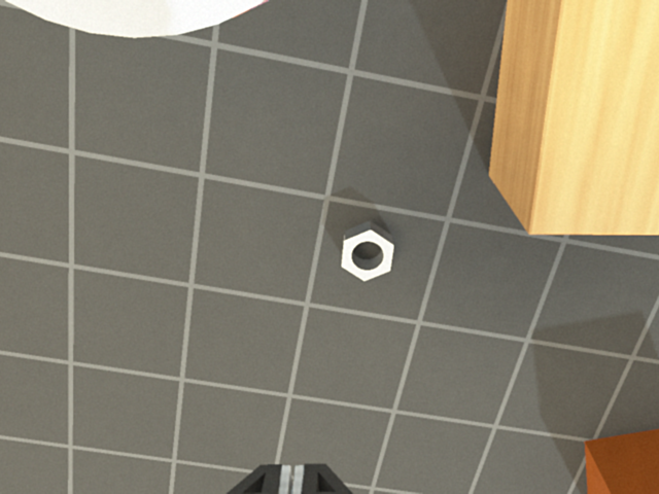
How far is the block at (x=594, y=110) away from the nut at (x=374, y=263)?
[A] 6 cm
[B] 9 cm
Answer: B
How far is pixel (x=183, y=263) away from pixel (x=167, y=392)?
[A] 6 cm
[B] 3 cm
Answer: A
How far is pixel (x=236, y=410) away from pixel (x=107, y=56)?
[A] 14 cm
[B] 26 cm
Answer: A
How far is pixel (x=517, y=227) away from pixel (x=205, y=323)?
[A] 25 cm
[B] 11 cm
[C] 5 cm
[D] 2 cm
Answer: B
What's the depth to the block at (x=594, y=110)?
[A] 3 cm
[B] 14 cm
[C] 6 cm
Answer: B
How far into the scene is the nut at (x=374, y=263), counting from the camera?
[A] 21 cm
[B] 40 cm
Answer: A
